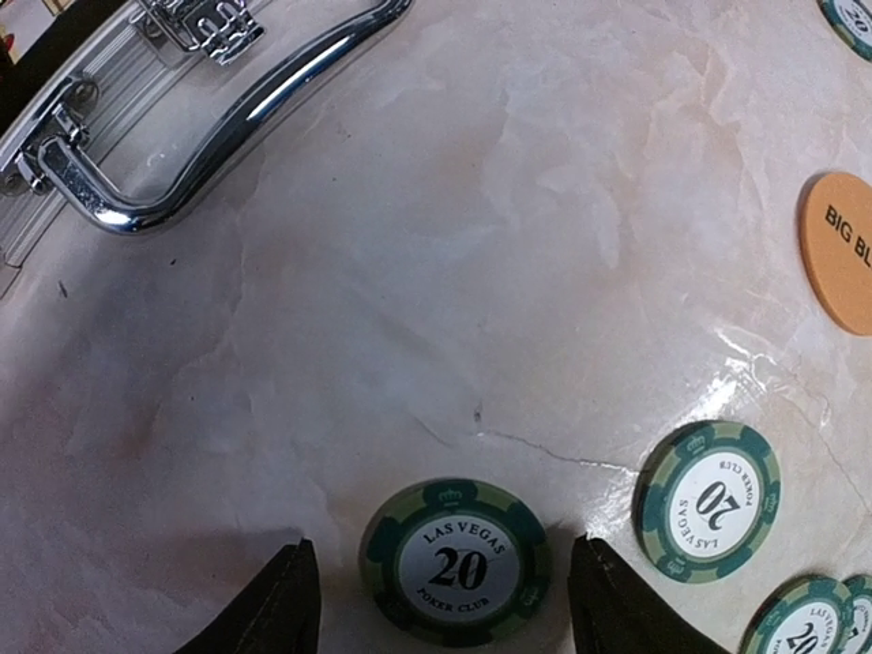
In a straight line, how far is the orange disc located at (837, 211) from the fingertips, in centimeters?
That's about 14 centimeters.

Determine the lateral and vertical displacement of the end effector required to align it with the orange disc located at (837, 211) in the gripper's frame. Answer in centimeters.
Move the gripper 11 centimeters right and 7 centimeters up.

